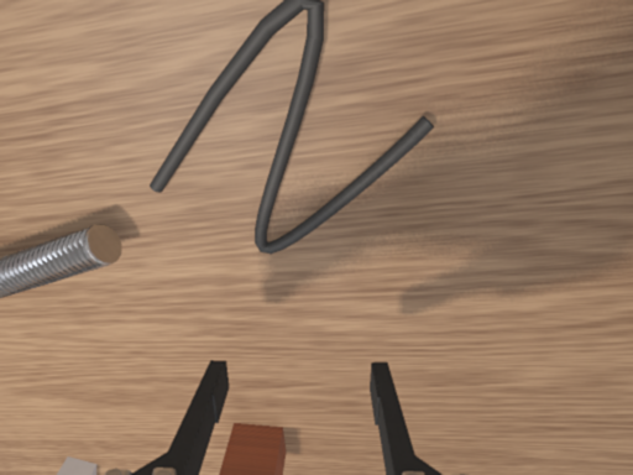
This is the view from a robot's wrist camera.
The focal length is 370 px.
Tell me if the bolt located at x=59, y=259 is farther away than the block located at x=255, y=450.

No.

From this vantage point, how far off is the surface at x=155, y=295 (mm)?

210 mm.

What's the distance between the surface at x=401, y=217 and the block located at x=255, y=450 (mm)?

204 mm.

